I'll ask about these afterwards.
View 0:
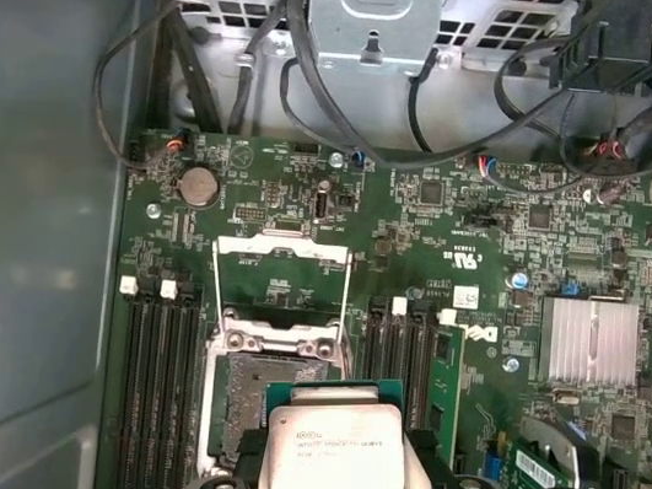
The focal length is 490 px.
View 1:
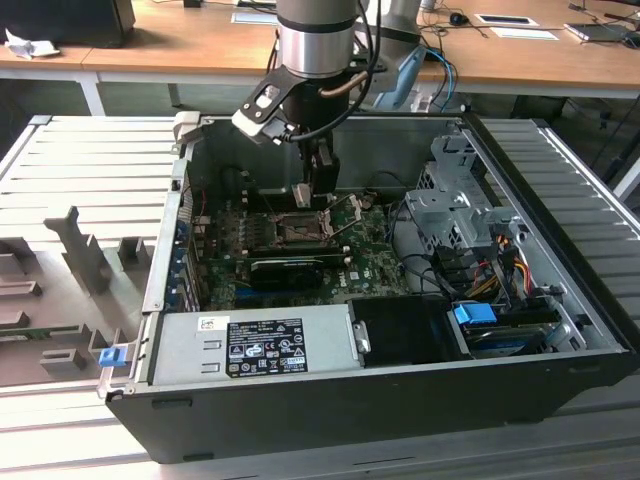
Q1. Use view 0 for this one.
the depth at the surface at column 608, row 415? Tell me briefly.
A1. Roughly 255 mm.

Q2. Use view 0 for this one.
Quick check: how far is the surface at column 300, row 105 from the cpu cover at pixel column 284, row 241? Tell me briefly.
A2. That's roughly 80 mm.

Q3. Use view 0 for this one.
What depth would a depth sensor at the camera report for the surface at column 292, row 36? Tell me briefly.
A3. Somewhere near 196 mm.

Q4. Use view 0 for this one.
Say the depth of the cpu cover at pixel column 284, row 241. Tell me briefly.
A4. Looks like 256 mm.

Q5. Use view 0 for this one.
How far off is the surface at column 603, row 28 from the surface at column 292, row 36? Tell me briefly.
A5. About 120 mm, straight-line.

